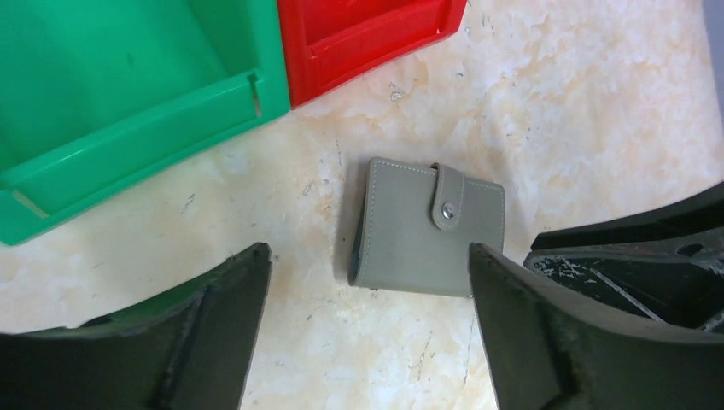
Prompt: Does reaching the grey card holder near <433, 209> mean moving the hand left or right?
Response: right

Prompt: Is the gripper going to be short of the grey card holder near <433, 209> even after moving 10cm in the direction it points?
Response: No

